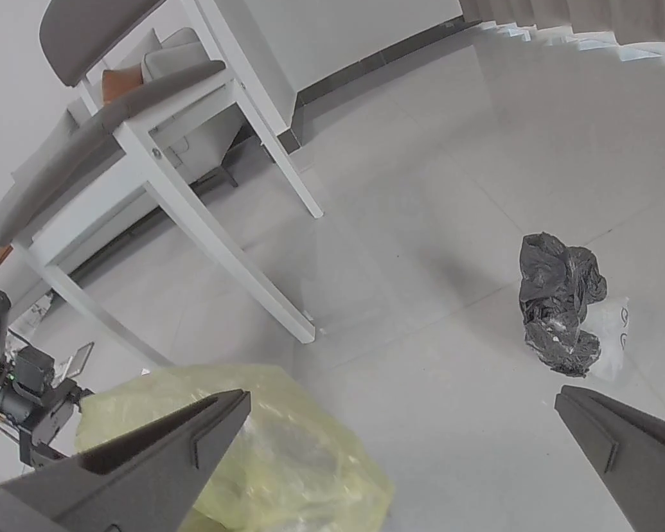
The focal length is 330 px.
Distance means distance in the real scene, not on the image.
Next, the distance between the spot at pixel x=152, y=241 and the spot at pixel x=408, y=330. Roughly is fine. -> 57 in
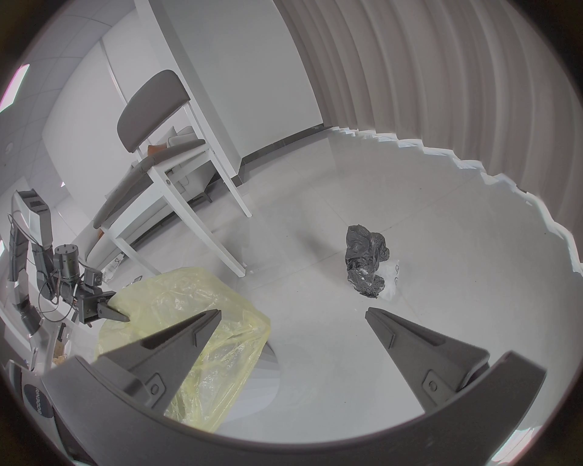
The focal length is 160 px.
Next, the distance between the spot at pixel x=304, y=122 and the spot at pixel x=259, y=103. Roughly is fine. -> 23 in
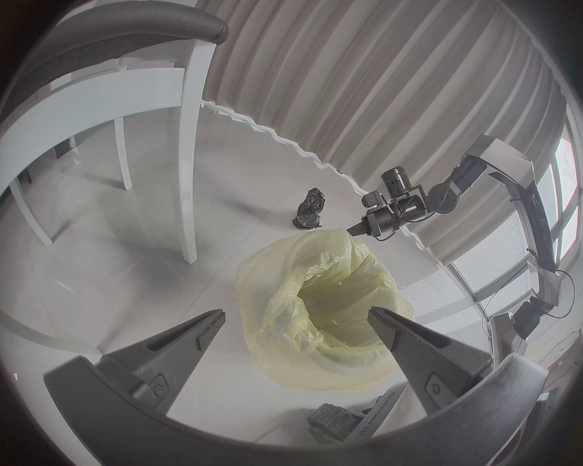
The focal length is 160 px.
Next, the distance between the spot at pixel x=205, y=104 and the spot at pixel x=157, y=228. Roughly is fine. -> 58 in
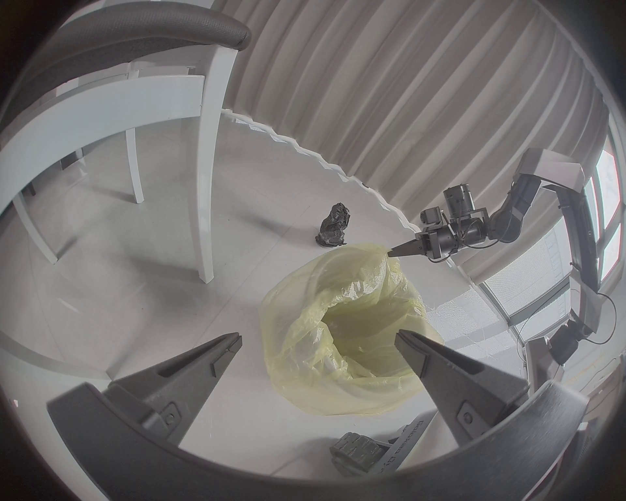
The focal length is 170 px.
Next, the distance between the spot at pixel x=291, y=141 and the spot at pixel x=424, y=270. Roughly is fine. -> 51 in
